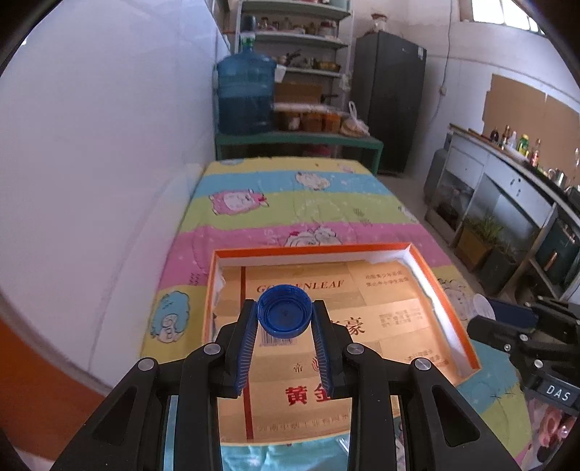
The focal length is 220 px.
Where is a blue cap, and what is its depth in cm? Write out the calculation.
Pixel: (285, 306)
Endpoints: (284, 284), (284, 338)
Span in the image = 338 − 284 = 54 px
Actual span ≈ 3.1 cm
Depth = focal length × actual span ÷ span in the image = 220 × 3.1 ÷ 54 = 12.6 cm
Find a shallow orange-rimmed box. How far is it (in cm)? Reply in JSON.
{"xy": [377, 288], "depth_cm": 29.0}
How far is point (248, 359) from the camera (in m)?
0.089
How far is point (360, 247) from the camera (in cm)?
31.7
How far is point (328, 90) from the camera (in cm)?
183.6
